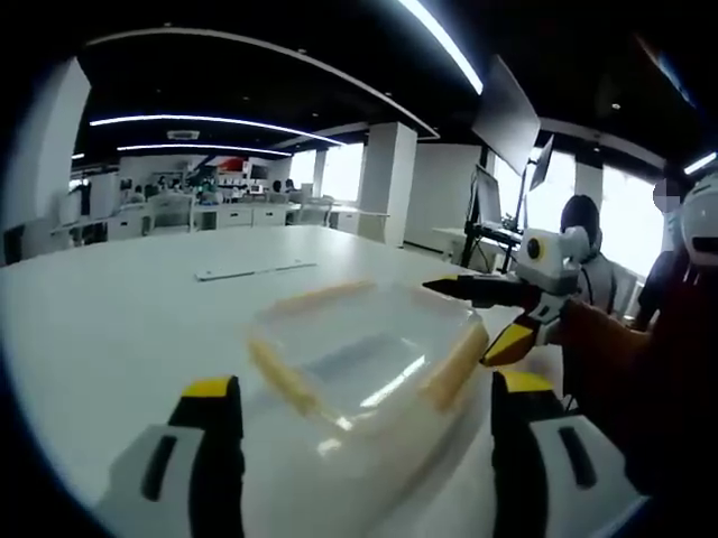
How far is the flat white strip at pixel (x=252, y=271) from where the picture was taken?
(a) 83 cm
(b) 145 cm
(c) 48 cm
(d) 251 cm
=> c
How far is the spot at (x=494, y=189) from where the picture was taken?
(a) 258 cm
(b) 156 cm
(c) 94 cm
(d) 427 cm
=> c
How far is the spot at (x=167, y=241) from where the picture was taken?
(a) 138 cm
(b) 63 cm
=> b
